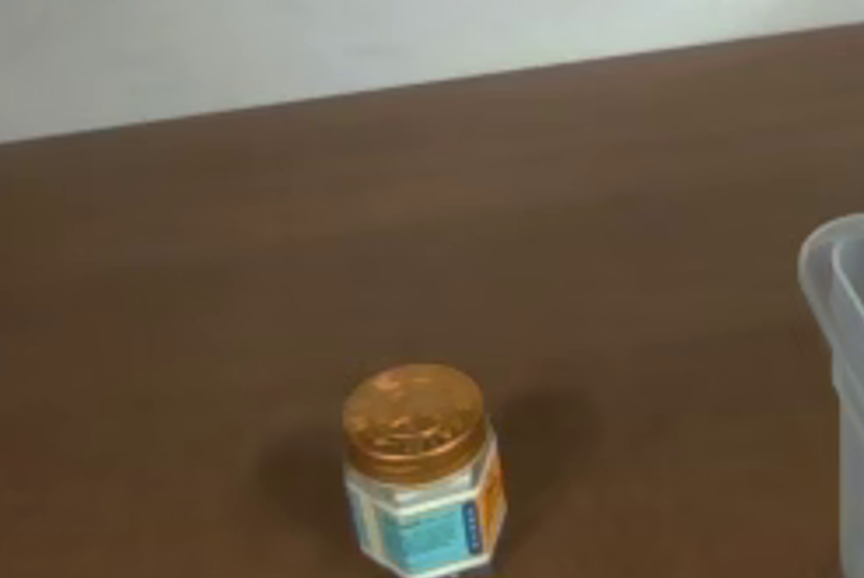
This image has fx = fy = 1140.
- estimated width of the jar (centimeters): 4.3
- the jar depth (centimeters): 30.8
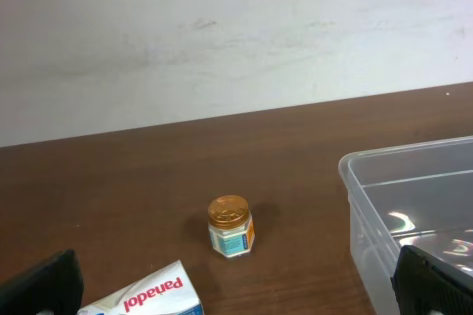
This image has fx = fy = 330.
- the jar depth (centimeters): 30.8
